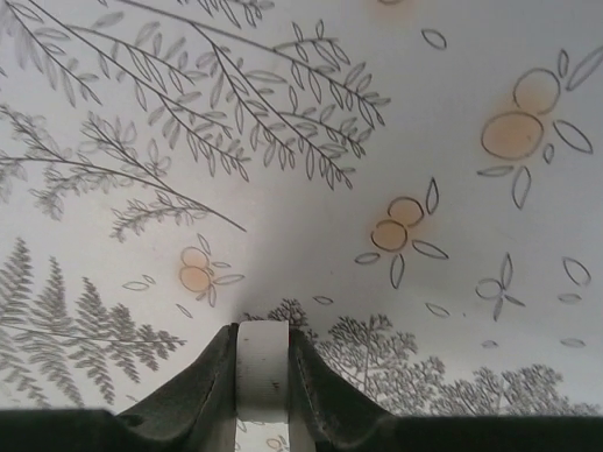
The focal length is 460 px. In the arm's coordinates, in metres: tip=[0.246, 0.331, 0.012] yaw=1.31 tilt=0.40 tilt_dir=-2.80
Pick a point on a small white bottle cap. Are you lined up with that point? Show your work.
Small white bottle cap: at (263, 378)
Spot straight below the gripper: (262, 336)
Gap right in the image ≈ 0.004 m
Gap up in the image ≈ -0.001 m
Image right, in the arm's axes = (cos(yaw), sin(yaw)) = (cos(1.31), sin(1.31)) = (0.258, 0.966)
Image up, in the arm's axes = (-sin(yaw), cos(yaw)) = (-0.966, 0.258)
Move = gap right * image right + gap up * image up = 0.004 * (0.258, 0.966) + (-0.001) * (-0.966, 0.258) = (0.002, 0.004) m
Target = tip + move = (0.246, 0.331) + (0.002, 0.004) = (0.248, 0.335) m
Distance to move = sqrt(0.002^2 + 0.004^2) = 0.004 m
Lined up (within 0.02 m)? 0.004 < 0.02, so yes
